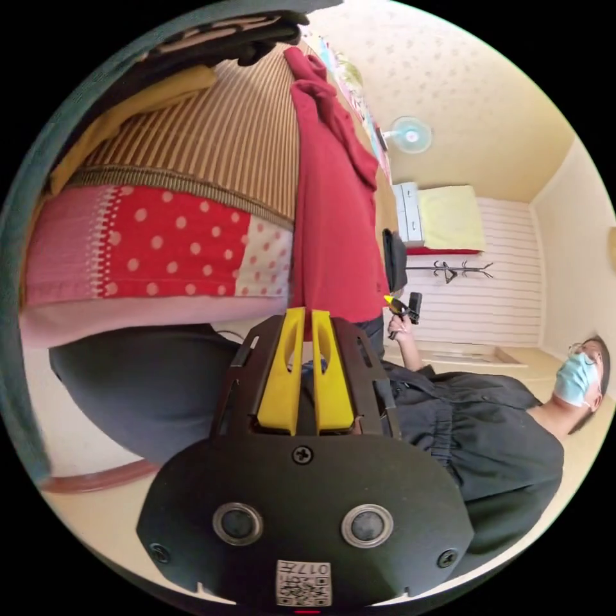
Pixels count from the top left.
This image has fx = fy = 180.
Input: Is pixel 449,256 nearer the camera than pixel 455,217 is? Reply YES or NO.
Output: NO
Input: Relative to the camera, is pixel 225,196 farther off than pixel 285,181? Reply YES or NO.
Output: NO
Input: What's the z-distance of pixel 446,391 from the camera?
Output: I'd estimate 43.5 centimetres.
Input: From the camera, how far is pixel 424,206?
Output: Somewhere near 251.6 centimetres.
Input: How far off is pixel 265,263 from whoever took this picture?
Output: About 24.2 centimetres.
